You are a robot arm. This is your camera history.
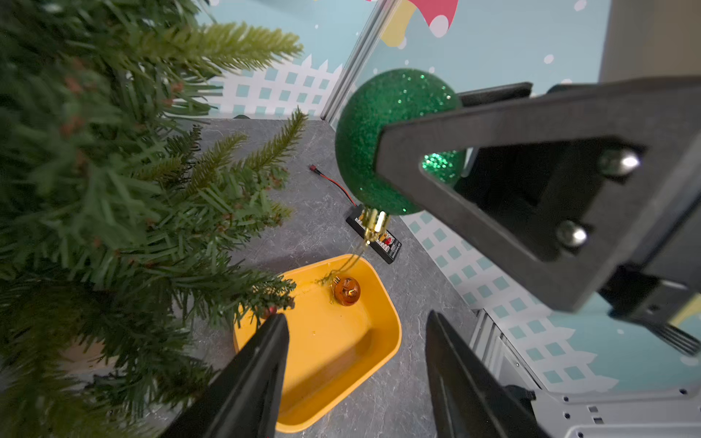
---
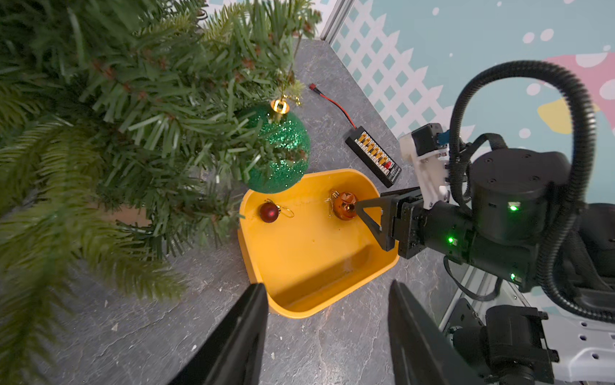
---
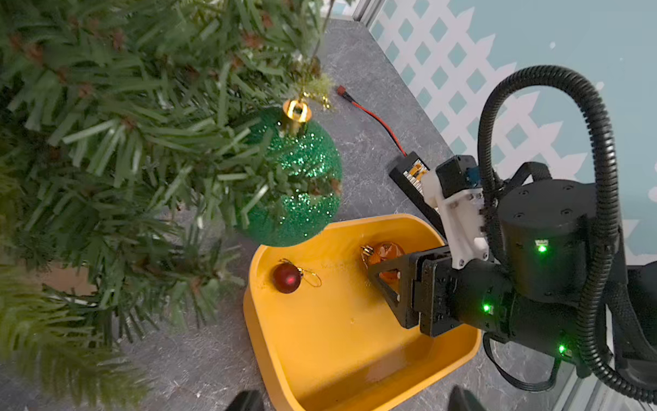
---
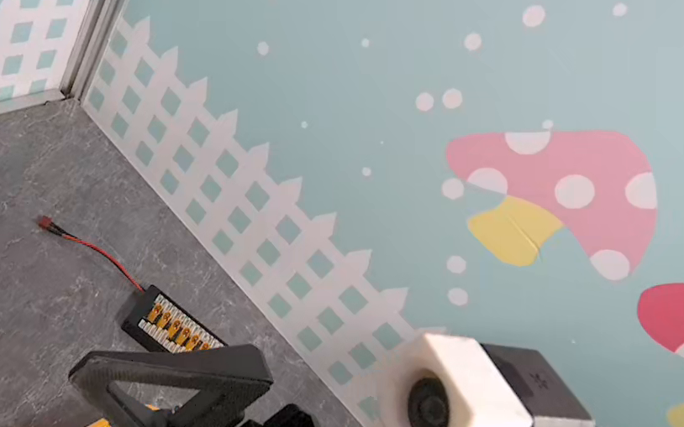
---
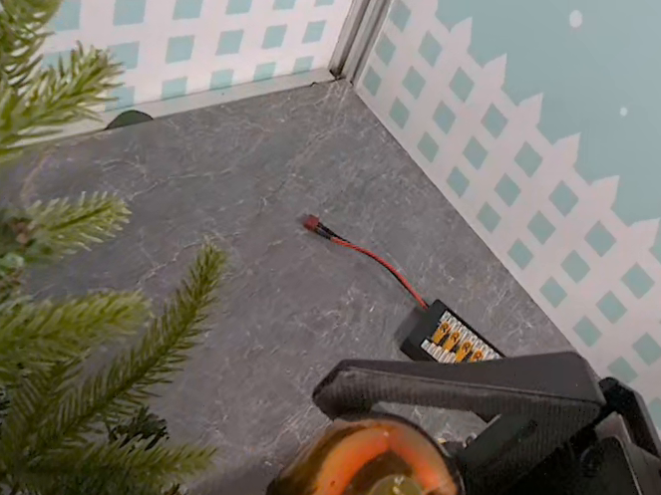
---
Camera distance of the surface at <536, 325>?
approx. 0.734 m
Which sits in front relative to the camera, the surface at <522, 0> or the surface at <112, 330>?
the surface at <112, 330>
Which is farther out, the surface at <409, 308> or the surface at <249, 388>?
the surface at <409, 308>
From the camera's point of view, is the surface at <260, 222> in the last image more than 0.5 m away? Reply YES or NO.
YES
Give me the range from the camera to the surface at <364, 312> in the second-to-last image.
approx. 0.769 m
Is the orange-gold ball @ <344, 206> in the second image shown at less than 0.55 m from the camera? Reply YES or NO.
YES
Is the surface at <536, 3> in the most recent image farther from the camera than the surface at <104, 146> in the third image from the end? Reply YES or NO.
YES
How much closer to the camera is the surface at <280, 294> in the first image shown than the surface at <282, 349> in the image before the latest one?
0.624 m
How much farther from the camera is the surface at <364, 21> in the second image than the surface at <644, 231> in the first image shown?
0.608 m
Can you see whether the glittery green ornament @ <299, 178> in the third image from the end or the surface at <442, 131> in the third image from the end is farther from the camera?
the surface at <442, 131> in the third image from the end
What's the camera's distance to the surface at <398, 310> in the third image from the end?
approx. 0.356 m
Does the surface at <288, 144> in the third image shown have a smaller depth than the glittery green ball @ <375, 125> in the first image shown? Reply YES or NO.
NO
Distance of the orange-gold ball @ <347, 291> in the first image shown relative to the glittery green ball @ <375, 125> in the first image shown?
approx. 0.373 m
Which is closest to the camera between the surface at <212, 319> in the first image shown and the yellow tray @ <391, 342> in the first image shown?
the surface at <212, 319> in the first image shown
